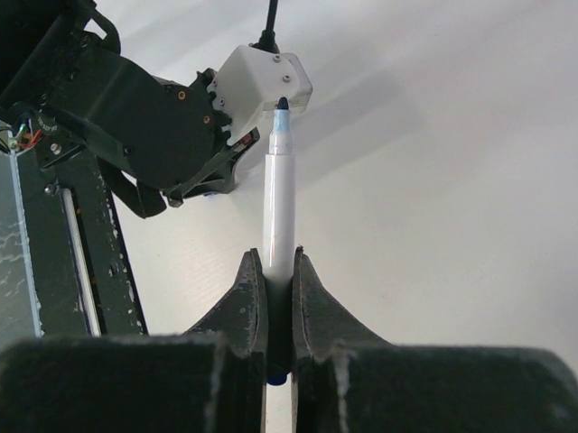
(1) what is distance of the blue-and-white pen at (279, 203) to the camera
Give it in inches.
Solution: 4.3 inches
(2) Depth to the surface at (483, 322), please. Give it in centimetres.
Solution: 32.0 centimetres
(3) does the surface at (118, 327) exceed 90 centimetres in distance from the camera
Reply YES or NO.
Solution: NO
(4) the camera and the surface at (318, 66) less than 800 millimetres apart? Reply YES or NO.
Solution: YES
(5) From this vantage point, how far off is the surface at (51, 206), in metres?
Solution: 0.480 metres
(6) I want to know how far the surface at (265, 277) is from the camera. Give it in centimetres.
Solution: 11.4 centimetres
